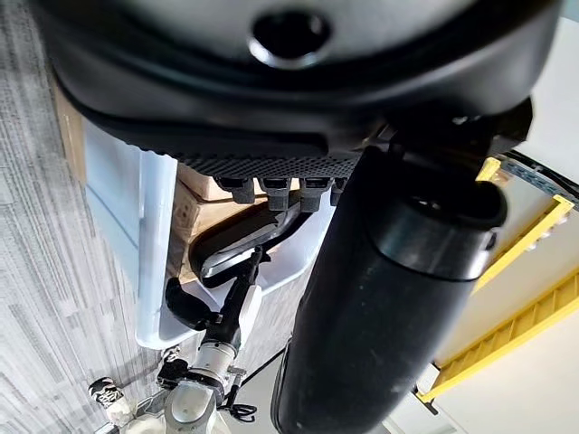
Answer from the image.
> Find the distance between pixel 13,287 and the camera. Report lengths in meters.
approx. 0.611 meters
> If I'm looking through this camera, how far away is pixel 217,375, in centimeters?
approx. 32.6 centimeters
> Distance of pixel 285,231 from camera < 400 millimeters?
no
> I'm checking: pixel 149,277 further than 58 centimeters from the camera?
no
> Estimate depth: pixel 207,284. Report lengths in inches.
approx. 18.2 inches
